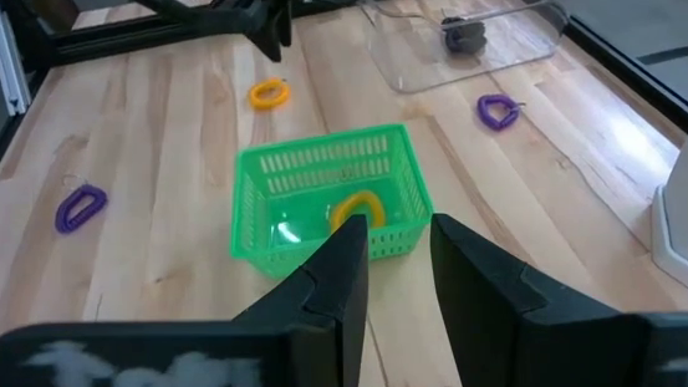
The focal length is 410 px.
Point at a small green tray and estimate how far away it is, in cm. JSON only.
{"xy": [327, 200], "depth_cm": 38.6}
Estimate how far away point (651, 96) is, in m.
0.443
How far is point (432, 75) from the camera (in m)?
0.488
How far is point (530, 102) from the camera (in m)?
0.462
